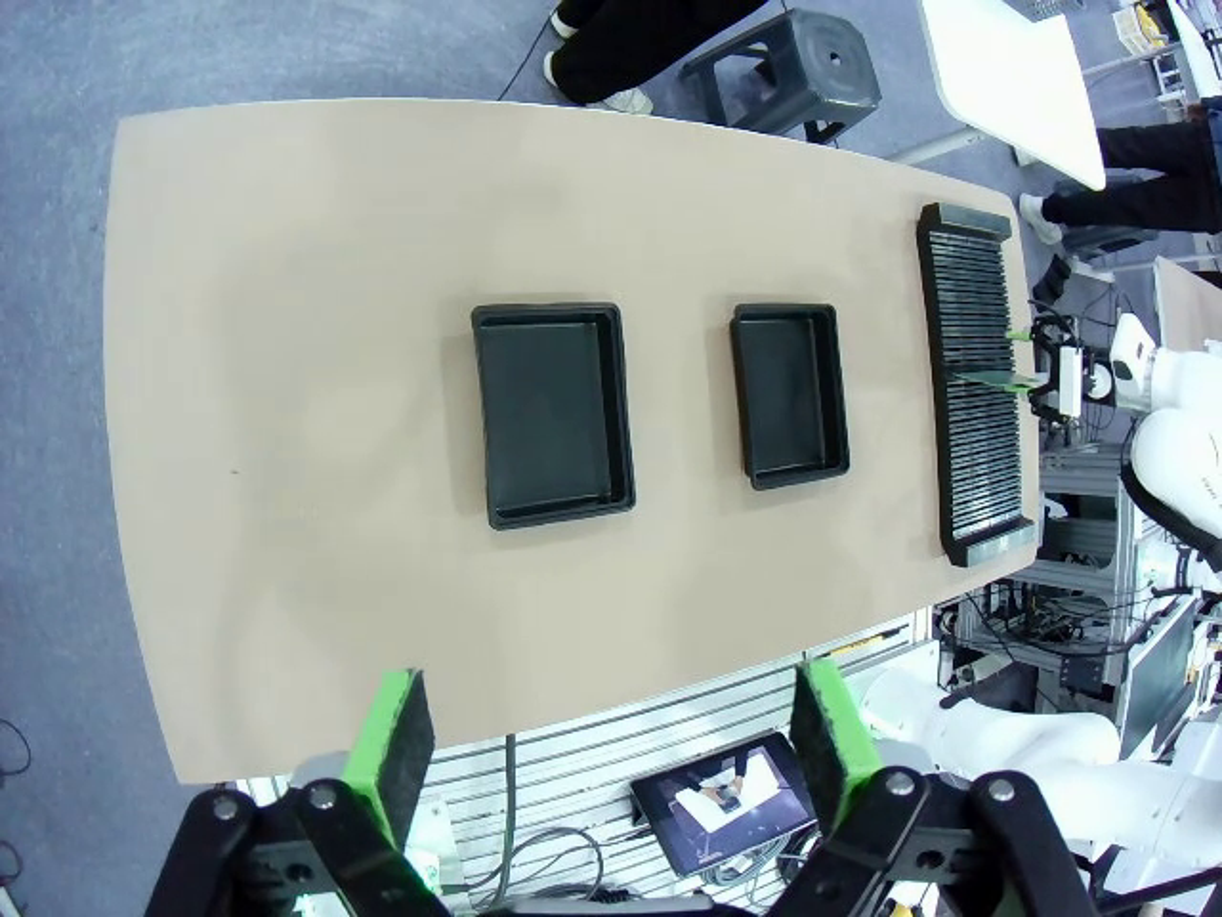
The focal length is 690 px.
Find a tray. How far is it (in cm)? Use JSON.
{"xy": [558, 449], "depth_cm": 62.7}
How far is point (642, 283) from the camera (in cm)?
65.5
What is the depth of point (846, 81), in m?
1.377
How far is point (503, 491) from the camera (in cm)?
60.7
